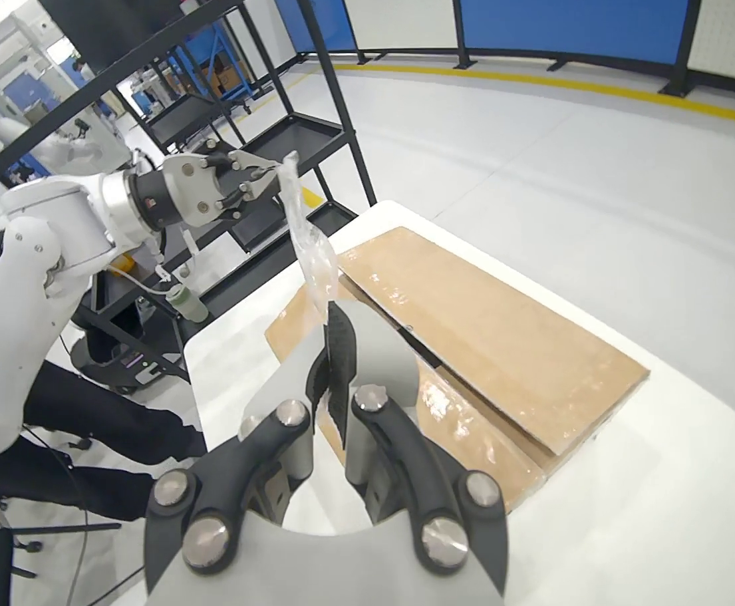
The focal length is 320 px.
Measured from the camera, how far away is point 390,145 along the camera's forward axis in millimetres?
2079

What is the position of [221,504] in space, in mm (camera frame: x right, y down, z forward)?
(-28, 40, 59)

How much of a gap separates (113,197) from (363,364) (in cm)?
35.7

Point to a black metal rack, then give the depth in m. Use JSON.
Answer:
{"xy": [296, 136], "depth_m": 0.912}

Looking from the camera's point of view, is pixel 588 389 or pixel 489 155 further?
pixel 489 155

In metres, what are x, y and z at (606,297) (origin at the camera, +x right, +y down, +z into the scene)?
(0.800, -0.013, 1.085)

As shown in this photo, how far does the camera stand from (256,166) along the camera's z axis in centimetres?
35.1

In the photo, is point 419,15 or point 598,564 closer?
point 598,564

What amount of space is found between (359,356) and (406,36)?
3.279 meters

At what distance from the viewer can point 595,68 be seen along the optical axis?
187.2 centimetres

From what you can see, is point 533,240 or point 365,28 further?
point 365,28

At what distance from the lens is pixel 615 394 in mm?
241

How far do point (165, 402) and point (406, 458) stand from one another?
1.594 metres

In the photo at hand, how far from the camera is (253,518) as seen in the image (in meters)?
0.060

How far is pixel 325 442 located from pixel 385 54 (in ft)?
12.097

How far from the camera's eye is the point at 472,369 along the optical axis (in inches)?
10.73

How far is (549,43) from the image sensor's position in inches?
73.52

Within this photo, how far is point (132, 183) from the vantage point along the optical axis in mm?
311
